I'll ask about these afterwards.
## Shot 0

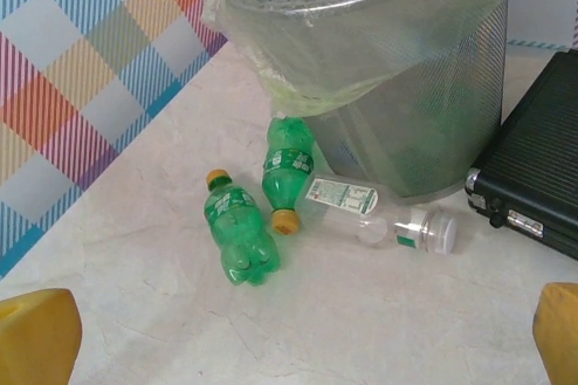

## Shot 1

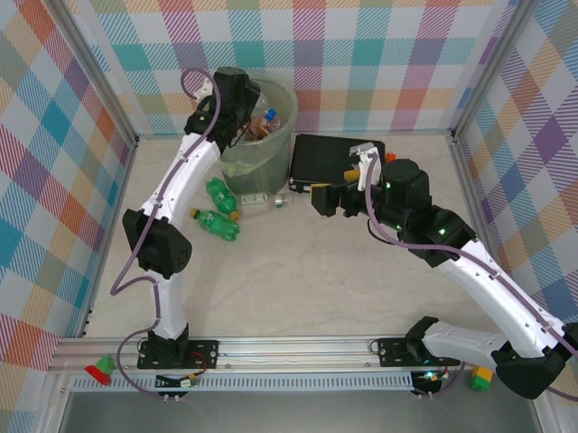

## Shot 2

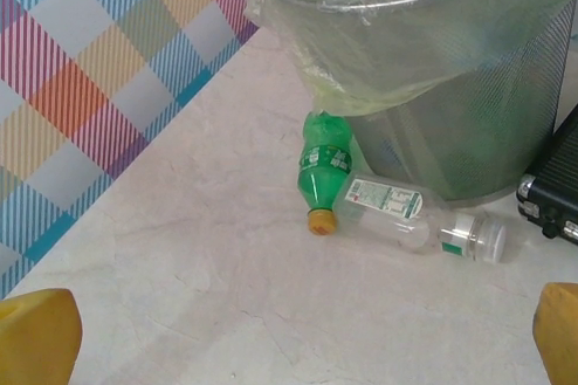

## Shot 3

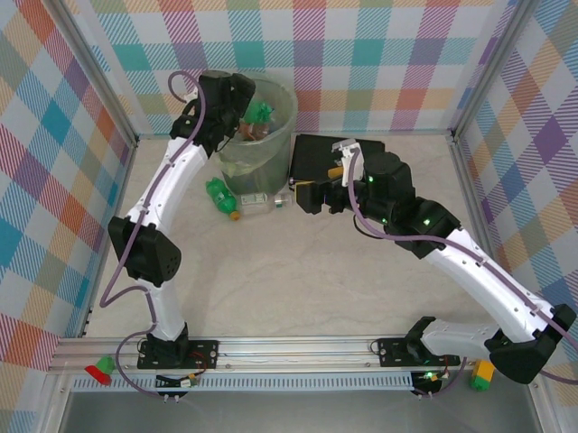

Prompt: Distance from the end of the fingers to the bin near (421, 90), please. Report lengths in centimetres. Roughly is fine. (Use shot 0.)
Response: 31

